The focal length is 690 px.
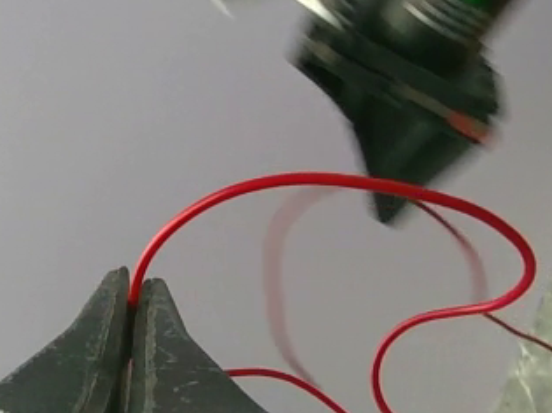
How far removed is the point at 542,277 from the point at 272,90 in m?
0.392

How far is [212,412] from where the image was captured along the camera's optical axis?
0.078 meters

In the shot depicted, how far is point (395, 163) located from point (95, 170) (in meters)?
0.436

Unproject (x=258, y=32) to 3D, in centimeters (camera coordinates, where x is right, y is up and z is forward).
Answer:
(-2.1, 19.6, 77.9)

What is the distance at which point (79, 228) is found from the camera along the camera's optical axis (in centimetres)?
72.8

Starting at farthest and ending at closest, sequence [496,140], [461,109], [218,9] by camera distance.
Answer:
[496,140] → [218,9] → [461,109]

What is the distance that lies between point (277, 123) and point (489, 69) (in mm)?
445

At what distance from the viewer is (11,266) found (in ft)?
2.323

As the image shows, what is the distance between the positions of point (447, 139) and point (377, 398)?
1.723 ft

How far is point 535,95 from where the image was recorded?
34.26 inches

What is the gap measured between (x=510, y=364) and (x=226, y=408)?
2.761ft

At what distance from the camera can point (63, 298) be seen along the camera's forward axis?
728 millimetres

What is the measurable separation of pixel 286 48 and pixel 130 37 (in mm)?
176

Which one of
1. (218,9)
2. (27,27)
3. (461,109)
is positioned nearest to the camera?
(461,109)

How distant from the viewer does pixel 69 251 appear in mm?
726

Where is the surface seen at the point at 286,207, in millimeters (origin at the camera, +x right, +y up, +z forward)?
(10, -1, 795)

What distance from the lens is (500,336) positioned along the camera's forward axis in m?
0.856

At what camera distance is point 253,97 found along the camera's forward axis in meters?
0.780

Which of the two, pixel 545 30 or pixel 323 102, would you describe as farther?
pixel 545 30

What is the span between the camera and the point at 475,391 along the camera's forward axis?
2.785ft

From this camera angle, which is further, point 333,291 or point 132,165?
point 333,291

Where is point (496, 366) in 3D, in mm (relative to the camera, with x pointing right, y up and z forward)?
(257, -189, 855)

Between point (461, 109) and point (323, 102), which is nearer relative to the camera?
point (461, 109)
